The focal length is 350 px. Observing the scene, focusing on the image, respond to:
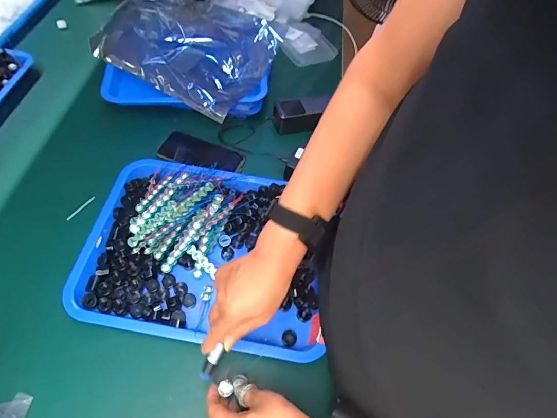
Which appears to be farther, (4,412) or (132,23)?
(132,23)

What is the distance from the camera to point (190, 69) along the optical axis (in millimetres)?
713

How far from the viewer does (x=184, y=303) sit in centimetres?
52.0

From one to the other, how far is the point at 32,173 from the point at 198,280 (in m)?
0.402

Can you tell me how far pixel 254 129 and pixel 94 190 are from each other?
0.376 metres

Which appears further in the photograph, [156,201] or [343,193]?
[156,201]

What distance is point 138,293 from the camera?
51.7cm

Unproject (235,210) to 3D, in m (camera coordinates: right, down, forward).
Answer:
(-0.075, 0.002, 0.605)

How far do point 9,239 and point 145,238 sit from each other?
11.94 inches

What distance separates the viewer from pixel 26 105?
702mm

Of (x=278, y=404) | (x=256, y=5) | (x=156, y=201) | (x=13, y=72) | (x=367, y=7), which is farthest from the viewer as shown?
(x=256, y=5)

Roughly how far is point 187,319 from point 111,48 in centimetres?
56.4

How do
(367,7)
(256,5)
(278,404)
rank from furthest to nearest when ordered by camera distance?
(256,5), (367,7), (278,404)

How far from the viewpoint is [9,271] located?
0.611 m

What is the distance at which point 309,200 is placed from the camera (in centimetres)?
39.1

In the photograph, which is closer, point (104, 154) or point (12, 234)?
point (12, 234)

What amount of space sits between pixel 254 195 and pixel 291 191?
250mm

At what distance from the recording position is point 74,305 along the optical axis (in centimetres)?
47.1

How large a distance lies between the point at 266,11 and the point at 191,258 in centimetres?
73.3

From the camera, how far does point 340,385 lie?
479 millimetres

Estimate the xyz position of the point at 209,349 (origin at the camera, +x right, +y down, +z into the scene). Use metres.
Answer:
(-0.085, 0.171, 0.425)

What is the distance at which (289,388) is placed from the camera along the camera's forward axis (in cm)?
48.9

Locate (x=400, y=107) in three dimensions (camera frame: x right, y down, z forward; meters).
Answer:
(0.097, -0.082, 0.297)
